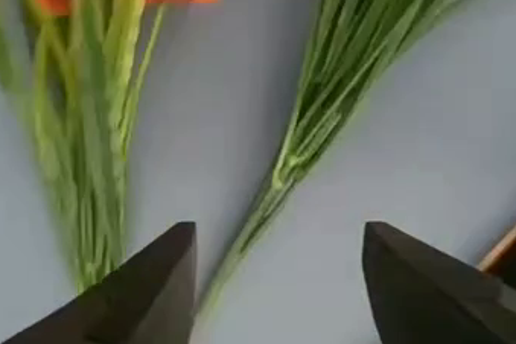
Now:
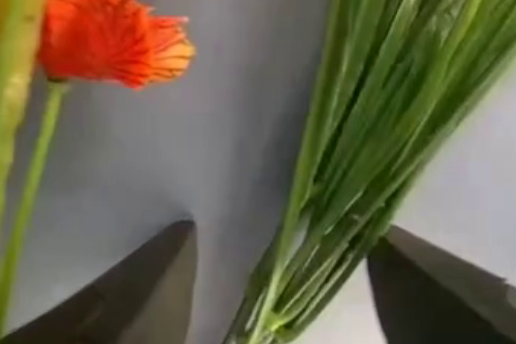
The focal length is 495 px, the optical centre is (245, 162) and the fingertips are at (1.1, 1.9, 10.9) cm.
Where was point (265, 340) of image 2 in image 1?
[291, 172]
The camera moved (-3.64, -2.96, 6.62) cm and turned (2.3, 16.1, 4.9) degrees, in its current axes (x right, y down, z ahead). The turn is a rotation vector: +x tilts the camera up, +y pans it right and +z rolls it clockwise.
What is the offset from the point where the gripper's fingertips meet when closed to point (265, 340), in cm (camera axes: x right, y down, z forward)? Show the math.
Match in image 1: (291, 172)
Lens distortion: small
Without the rotation = (291, 172) rotated by (-2.3, -16.1, -4.9) degrees = (152, 194)
Parallax in y = 194 - 340 = -146 px
Pixels from centre = 194 - 162 = 32 px
Depth = (focal length * move down - pixels from centre * move ahead) / parallax = (495 * (-2.96) - 32 * 6.62) / (-146) = (-1465.2 - 211.84) / (-146) = -1677.04 / (-146) = 11.5 cm
Right of the camera = (x - centre x) * depth / focal length = (265 - 245) * 11.5 / 495 = 0.5 cm
Down from the camera = (y - centre y) * depth / focal length = (340 - 162) * 11.5 / 495 = 4.1 cm
From the fingertips = (right, down, depth) - fingertips = (0.5, 4.1, 11.5) - (1.1, 1.9, 10.9) = (-0.6, 2.2, 0.6) cm
Between the fingers? no
